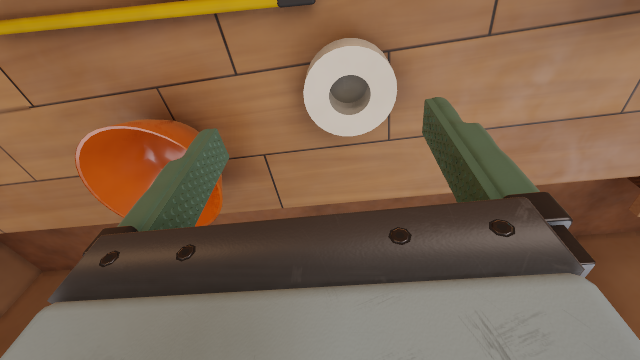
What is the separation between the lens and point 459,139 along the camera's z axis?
106mm

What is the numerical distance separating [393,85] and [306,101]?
0.246 ft

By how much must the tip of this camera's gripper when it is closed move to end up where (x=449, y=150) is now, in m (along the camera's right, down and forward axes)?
(0.052, 0.015, -0.041)

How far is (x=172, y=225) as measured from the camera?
106mm

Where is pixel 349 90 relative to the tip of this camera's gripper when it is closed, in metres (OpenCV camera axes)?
(0.029, -0.058, 0.109)

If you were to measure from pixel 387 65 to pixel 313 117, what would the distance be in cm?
7.6

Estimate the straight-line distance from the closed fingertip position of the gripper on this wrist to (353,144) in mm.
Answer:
152

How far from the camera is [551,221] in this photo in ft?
0.229

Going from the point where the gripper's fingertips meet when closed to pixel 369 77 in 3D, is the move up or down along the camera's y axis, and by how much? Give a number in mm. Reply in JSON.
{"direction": "up", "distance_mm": 57}

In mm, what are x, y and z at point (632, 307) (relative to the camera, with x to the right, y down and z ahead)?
(1427, 582, 1250)

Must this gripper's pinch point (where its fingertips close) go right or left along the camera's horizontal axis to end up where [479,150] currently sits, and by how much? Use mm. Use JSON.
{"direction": "right", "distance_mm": 57}

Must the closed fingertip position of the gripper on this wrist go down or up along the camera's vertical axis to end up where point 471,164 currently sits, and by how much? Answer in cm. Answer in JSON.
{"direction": "down", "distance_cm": 2.2}

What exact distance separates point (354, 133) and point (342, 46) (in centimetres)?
7.7

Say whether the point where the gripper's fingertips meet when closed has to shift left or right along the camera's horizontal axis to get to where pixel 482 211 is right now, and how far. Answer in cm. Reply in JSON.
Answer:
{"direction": "right", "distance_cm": 3.7}

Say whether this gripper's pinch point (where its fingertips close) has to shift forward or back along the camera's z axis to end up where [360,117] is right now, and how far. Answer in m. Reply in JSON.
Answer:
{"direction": "forward", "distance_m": 0.098}

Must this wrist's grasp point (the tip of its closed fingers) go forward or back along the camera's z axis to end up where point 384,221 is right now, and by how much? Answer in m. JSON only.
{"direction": "back", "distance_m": 0.087}

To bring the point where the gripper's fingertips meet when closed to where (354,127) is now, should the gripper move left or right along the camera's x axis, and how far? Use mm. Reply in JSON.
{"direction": "right", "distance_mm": 33}

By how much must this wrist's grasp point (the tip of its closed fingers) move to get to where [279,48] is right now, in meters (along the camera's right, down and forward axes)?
(-0.034, -0.087, 0.088)

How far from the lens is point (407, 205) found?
1460 mm

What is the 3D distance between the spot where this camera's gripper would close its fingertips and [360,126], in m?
0.113
